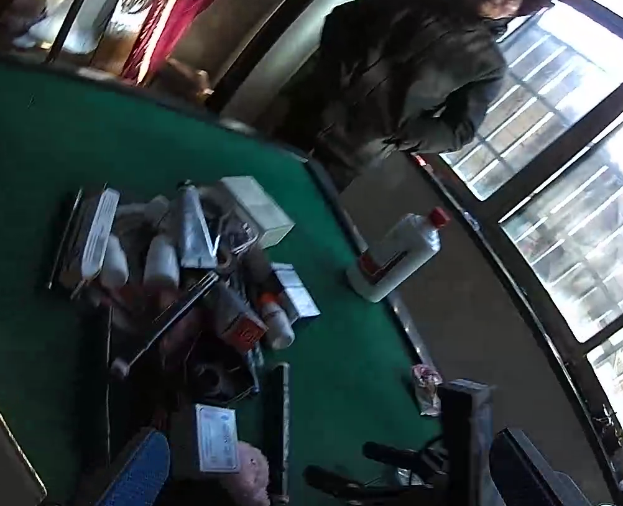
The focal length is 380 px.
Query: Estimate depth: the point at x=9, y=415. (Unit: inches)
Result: 7.1
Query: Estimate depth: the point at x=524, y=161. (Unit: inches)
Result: 64.1
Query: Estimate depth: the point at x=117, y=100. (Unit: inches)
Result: 21.5
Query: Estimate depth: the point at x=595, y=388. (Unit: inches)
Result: 44.1
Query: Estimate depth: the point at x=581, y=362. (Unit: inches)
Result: 47.1
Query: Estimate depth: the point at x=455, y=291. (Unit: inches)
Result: 54.1
